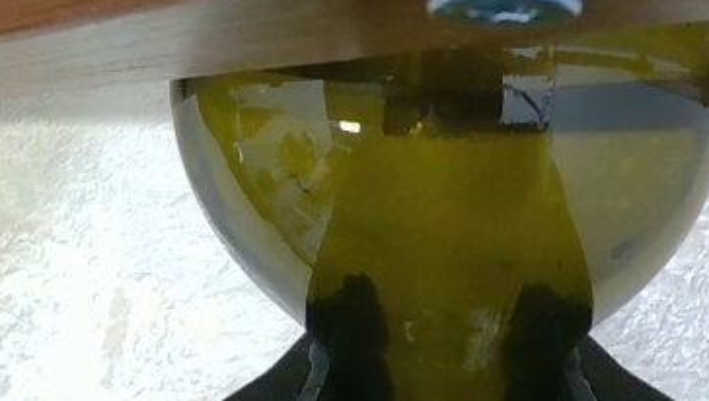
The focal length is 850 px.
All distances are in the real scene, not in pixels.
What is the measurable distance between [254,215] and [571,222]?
35 millimetres

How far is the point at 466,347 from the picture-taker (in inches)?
3.70

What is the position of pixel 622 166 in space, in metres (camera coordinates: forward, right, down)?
(0.089, 0.029, -0.004)

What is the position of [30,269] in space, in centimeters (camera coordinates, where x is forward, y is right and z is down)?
(20.3, -7.2, 1.5)

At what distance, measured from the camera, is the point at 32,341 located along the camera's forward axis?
0.203 m

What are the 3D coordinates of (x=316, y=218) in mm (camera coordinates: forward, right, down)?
(91, -4, 2)

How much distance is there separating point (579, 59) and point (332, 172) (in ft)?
0.091

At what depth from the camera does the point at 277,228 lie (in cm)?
9.5

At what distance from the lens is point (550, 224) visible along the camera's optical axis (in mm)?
88

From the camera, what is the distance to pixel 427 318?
0.092 meters

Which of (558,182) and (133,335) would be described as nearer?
(558,182)

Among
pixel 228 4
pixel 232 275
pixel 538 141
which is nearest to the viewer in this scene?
pixel 228 4

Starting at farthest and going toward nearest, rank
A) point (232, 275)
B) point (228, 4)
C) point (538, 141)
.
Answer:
point (232, 275) > point (538, 141) > point (228, 4)

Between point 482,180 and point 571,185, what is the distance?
1.0 cm

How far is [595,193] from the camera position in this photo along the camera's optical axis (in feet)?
0.291

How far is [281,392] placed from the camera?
0.102 meters

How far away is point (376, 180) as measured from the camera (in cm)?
8.6

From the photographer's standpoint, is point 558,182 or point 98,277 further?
point 98,277

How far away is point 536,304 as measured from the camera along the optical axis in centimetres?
9.3

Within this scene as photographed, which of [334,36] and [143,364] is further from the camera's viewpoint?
[143,364]

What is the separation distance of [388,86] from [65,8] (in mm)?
30

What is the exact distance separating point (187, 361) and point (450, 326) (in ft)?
0.392
